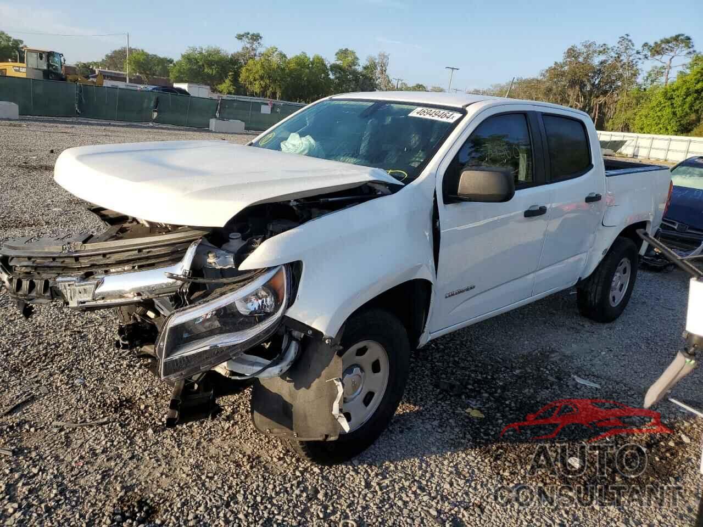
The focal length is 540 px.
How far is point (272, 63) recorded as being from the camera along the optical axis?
74.7 metres

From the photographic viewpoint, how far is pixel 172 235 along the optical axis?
258 centimetres

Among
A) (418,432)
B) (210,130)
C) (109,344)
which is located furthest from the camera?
(210,130)

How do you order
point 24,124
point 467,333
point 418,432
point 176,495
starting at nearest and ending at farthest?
point 176,495
point 418,432
point 467,333
point 24,124

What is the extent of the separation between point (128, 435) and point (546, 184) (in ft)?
10.9

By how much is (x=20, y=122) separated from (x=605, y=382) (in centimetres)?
2308

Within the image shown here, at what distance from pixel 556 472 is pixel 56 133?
19.3 m

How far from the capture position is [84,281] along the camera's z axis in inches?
98.3

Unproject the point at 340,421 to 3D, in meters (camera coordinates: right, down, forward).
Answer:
(-0.05, 0.76, 2.60)

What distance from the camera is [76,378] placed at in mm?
3516

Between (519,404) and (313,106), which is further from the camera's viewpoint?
(313,106)

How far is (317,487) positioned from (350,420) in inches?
14.7

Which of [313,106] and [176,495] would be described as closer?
[176,495]

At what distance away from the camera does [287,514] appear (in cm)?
259

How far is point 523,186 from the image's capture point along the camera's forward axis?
389 centimetres

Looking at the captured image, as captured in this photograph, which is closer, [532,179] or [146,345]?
[146,345]

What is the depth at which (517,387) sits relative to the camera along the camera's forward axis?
3.98 meters

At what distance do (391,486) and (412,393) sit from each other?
963mm

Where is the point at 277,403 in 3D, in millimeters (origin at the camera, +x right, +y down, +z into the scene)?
(-364, 687, 2654)

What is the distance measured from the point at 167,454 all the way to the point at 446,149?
2.39 metres

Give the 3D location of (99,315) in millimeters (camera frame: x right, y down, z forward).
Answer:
(-2077, 427, 4461)

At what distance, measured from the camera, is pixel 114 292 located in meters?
2.44

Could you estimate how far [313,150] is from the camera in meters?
3.90
